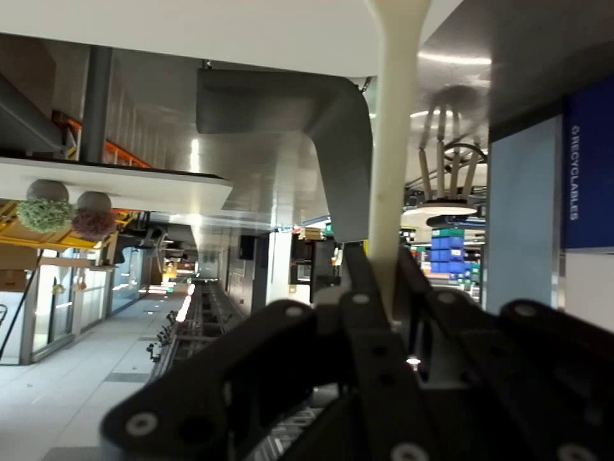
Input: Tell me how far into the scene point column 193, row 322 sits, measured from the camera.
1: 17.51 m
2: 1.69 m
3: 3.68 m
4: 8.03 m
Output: 4
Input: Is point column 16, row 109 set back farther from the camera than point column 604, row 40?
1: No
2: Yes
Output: 1
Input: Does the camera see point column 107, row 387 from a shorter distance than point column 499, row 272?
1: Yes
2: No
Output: 2
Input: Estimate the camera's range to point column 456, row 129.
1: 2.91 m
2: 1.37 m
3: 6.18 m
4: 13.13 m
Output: 1
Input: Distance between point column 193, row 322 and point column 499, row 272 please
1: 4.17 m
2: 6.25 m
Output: 2
